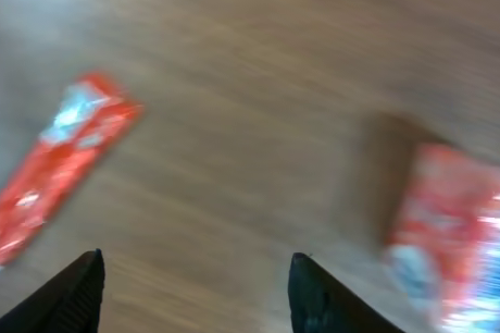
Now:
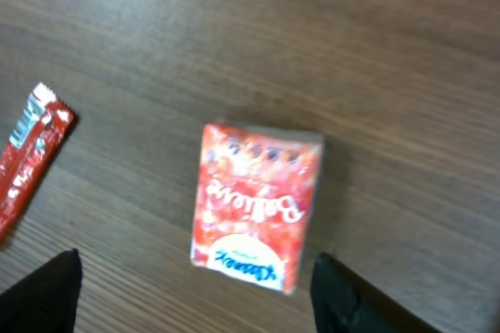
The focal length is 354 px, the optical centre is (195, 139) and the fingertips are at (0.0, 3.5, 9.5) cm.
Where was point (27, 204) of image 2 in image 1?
[59, 212]
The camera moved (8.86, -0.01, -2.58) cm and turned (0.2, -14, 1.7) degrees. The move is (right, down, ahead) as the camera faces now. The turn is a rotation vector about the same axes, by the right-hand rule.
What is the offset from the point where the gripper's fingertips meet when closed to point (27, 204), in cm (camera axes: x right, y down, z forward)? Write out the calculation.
Match in image 1: (59, 212)
Lens distortion: small
Without the rotation = (59, 212) rotated by (-0.2, 14, -1.7) degrees = (153, 211)
Shift in x = 153 − 27 = 126 px
Pixels from centre = 153 − 195 = -42 px
Depth = (focal length × move right − pixels from centre × move ahead) / shift = (354 × 8.86 − (-42) × (-2.58)) / 126 = (3136.44 − 108.36) / 126 = 3028.08 / 126 = 24.0 cm
Right of the camera = (x − centre x) × depth / focal length = (27 − 195) × 24.0 / 354 = -11.4 cm
Down from the camera = (y − centre y) × depth / focal length = (204 − 139) × 24.0 / 354 = 4.4 cm
From the fingertips = (right, down, depth) − fingertips = (-11.4, 4.4, 24.0) − (0.0, 3.5, 9.5) = (-11.4, 0.9, 14.5) cm
Would closing now pinch that exact spot? no
